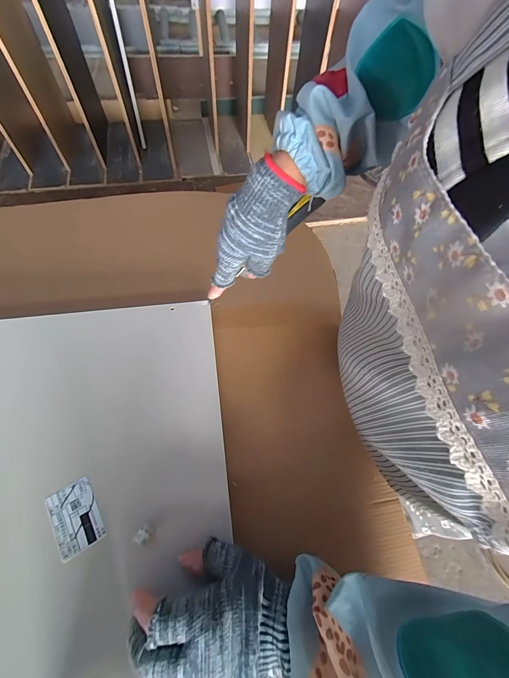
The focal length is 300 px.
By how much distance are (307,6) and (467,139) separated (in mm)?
2340

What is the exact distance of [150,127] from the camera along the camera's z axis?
197.2 centimetres

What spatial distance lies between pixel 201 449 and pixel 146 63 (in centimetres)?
230.8

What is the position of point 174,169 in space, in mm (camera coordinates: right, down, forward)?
(-469, -994, 1743)

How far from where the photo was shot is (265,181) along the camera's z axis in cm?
28.6

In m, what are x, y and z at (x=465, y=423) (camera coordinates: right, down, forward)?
(0.086, 0.034, 0.121)

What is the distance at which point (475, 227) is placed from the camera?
4.51 inches

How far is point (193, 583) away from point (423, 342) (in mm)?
256

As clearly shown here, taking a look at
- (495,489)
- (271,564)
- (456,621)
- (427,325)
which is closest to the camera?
(495,489)

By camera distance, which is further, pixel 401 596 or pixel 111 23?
pixel 111 23

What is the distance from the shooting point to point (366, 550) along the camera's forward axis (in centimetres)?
29.3

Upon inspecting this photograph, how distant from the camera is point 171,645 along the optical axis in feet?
0.69

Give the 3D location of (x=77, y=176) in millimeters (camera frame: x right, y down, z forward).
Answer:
(-1022, -941, 1718)

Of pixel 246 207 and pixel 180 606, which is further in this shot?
pixel 246 207

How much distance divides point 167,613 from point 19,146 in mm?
2458

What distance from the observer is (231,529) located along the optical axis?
0.912ft

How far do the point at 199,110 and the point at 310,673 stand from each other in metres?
2.69

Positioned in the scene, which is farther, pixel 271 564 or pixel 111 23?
pixel 111 23

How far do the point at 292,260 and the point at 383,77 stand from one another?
0.759ft

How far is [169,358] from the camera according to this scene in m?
0.39

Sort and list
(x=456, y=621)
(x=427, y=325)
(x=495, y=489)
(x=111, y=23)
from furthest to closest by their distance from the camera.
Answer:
(x=111, y=23) > (x=456, y=621) > (x=427, y=325) > (x=495, y=489)

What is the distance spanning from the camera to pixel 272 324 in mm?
411

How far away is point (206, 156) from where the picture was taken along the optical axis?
6.041 feet
